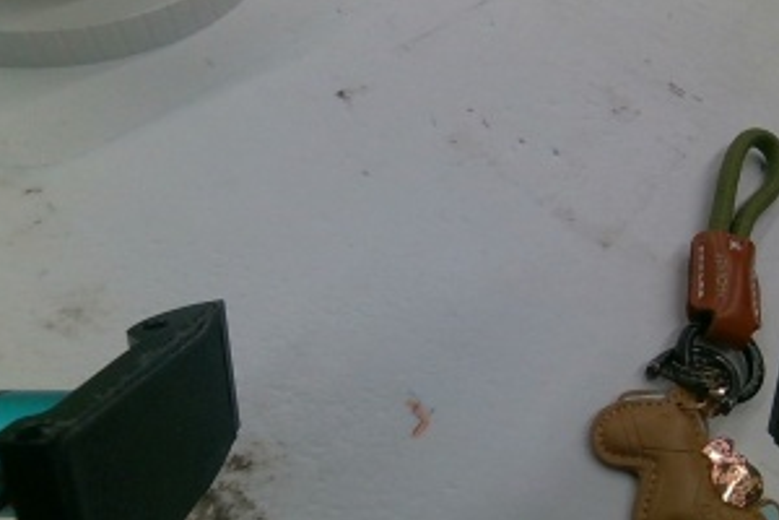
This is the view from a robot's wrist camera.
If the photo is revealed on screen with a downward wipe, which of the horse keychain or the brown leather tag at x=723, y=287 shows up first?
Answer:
The brown leather tag
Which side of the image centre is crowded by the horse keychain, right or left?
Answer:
Right
